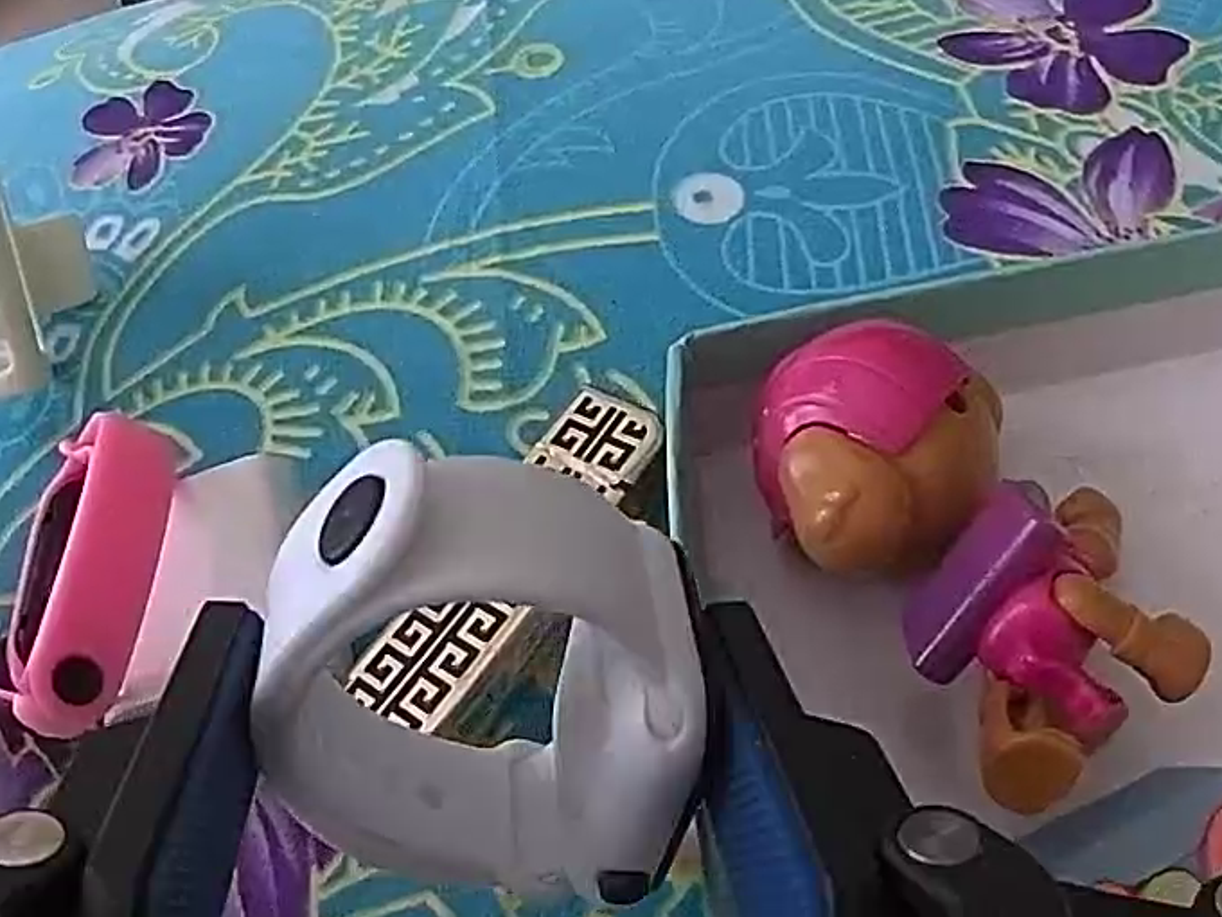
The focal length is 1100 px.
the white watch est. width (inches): 1.7
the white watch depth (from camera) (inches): 4.3
